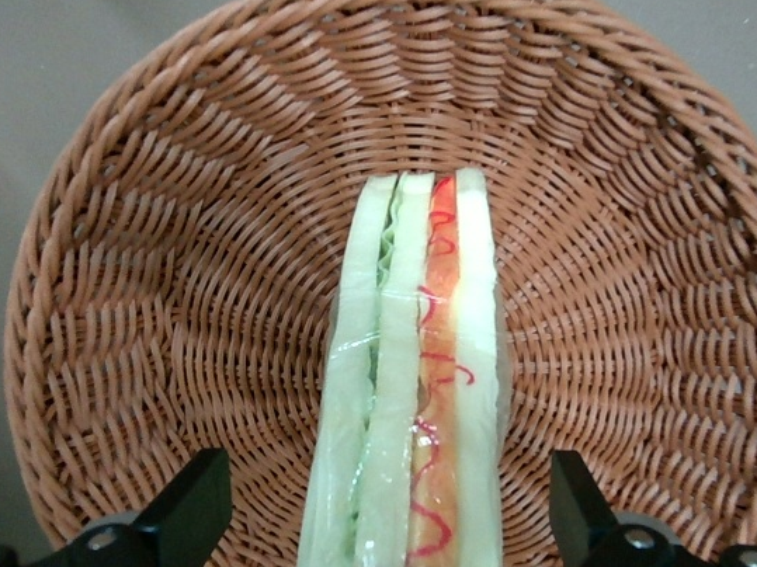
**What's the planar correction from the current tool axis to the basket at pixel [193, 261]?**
Move 9.2 cm to the left and 4.9 cm up.

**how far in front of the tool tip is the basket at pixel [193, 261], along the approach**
8.0 cm or so.

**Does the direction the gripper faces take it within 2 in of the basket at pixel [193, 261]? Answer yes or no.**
no

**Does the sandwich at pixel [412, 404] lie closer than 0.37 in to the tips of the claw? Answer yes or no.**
no

